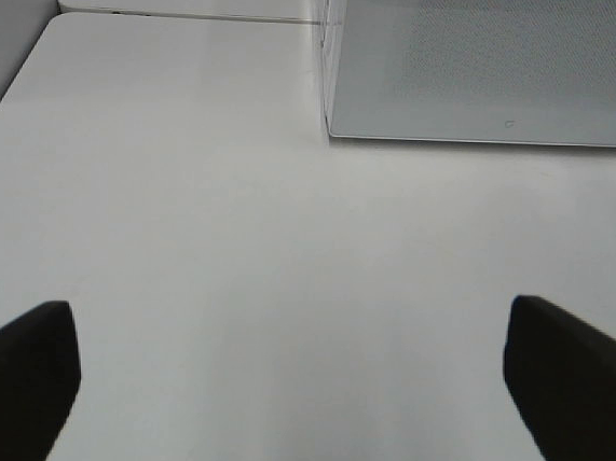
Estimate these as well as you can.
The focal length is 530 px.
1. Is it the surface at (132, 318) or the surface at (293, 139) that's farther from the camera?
the surface at (293, 139)
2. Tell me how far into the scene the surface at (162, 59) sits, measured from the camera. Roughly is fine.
around 62 cm
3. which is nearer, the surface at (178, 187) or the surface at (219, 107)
the surface at (178, 187)
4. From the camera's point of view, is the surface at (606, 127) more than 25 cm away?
yep
